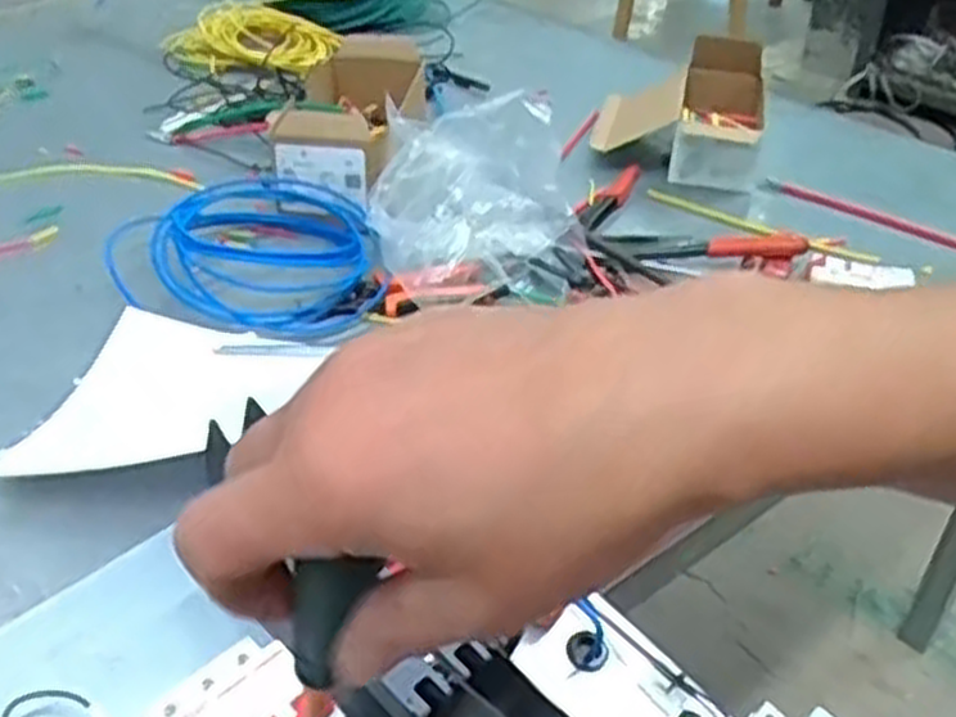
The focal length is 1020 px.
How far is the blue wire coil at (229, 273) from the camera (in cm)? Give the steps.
Edge pixels: (108, 237), (387, 289)
Physical size ≈ 23.7 cm
Size in the image = √((387 - 108)² + (289 - 237)²) = 284 px
Depth = focal length · physical size / size in the image = 1020 · 23.7 / 284 = 85.1 cm
